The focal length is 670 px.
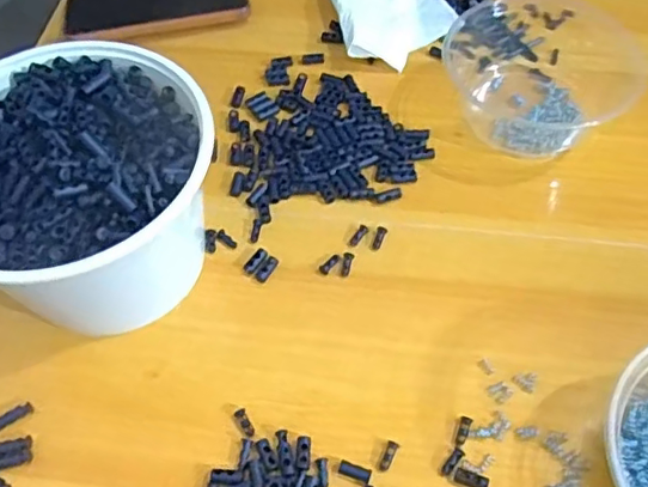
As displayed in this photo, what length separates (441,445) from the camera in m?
0.380

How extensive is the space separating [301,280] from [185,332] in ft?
0.268

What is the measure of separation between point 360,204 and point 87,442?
0.233m

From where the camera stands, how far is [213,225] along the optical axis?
467 millimetres

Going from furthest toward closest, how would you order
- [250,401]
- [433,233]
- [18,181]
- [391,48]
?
[391,48]
[433,233]
[250,401]
[18,181]

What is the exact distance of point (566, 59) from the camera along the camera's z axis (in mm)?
550

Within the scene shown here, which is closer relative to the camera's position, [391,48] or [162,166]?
[162,166]

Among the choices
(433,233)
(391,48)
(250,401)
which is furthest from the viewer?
(391,48)

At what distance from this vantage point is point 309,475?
0.371 m

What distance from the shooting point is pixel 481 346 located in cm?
41.4

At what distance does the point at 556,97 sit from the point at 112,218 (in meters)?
0.356

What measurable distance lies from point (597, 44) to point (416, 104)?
16.6 centimetres

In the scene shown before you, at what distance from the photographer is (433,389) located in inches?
15.72

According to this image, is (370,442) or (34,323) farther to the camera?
(34,323)

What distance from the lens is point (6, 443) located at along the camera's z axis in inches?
15.19

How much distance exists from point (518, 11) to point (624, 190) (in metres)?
0.200

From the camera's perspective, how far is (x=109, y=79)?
0.400 meters

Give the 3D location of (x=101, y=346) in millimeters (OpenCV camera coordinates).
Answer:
(-141, 65, 422)

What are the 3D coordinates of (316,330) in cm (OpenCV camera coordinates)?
(-0.5, 5.5, 42.4)

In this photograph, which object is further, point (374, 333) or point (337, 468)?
point (374, 333)

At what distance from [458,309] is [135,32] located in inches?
13.71

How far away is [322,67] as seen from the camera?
1.821 feet

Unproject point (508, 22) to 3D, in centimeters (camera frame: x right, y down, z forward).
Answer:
(16.0, -19.2, 57.6)
